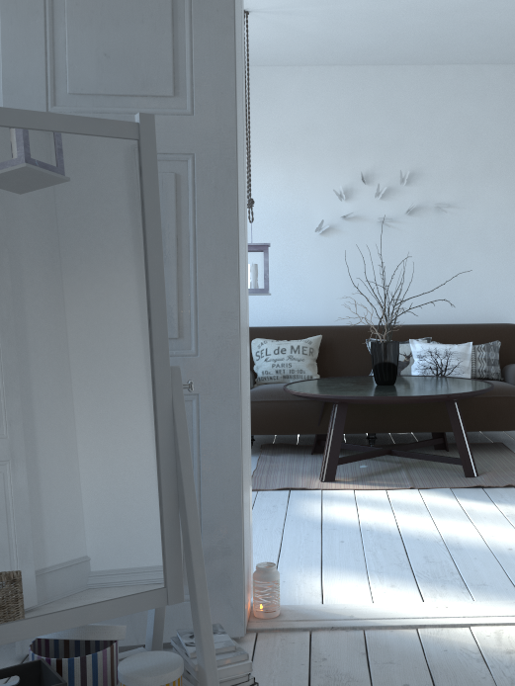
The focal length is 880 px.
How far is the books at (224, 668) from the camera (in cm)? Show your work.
Endpoints: (183, 674), (251, 662)
True span ≈ 16.6 cm
Apparent span = sqrt((251 - 183)^2 + (674 - 662)^2) = 69 px
Distance from the camera = focal length * true span / apparent span = 880 * 16.6 / 69 = 211.7 cm
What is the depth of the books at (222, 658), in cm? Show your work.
Endpoints: (173, 649), (249, 657)
True span ≈ 18.4 cm
Apparent span = sqrt((249 - 173)^2 + (657 - 649)^2) = 76 px
Distance from the camera = focal length * true span / apparent span = 880 * 18.4 / 76 = 213.1 cm
